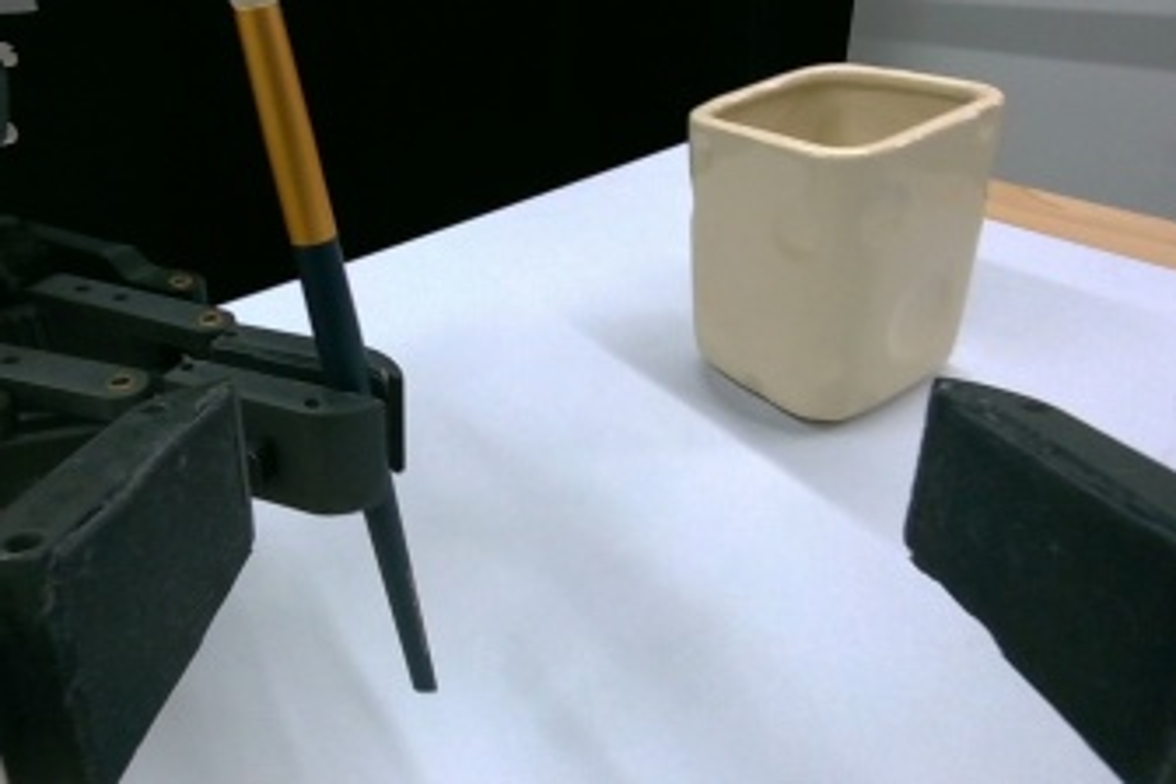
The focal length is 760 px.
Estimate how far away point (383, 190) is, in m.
0.968
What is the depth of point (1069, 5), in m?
1.187
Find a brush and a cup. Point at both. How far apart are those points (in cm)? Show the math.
Brush: at (264, 50), depth ≈ 11.7 cm
Cup: at (841, 152), depth ≈ 22.2 cm
Gap in the image plane ≈ 13.5 cm
Depth gap = 22.2 - 11.7 = 10.5 cm
Straight-line distance = √(gap in the image plane² + depth gap²) = √(13.5² + 10.5²) = 17.1 cm
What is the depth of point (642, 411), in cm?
30.7
